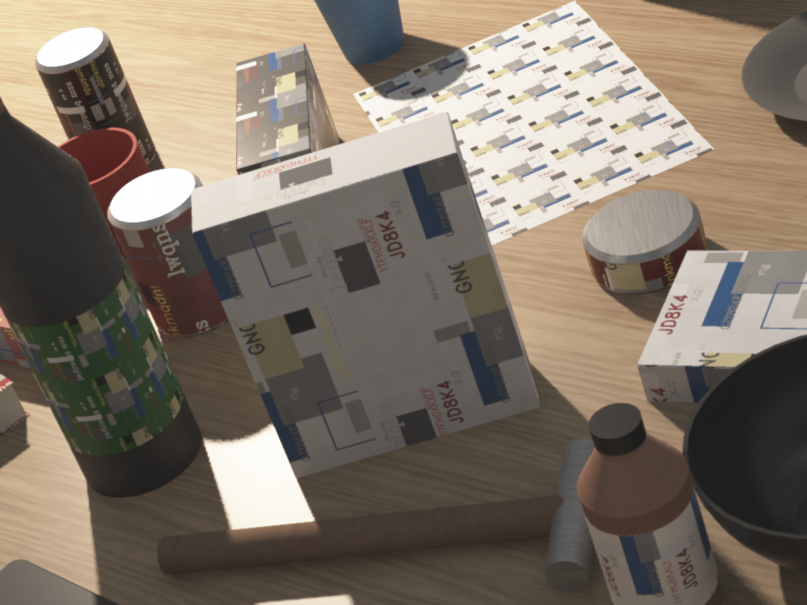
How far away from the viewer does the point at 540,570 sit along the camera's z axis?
1356 mm

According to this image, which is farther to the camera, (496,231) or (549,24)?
(549,24)

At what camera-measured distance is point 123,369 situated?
4.850 feet

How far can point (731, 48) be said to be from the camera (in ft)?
5.825

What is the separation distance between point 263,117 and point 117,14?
1.609 feet

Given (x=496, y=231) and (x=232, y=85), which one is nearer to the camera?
(x=496, y=231)

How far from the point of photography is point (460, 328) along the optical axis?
4.718 ft

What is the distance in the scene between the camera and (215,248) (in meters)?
1.385

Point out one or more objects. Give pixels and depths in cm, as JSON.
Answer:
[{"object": "box", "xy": [366, 295], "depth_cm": 141.6}]

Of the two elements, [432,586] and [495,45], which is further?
[495,45]

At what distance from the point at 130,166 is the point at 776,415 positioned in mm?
629

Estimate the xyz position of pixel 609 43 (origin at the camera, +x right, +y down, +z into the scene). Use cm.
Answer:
(17.2, -21.6, 183.7)

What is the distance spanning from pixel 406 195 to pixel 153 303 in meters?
0.346

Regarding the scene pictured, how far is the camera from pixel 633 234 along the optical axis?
5.080ft

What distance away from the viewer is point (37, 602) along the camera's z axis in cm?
145.2

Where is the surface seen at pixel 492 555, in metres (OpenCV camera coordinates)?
(0.056, 0.158, 1.380)

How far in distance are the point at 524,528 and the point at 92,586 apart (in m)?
0.305

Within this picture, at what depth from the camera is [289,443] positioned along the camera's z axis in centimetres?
147.8
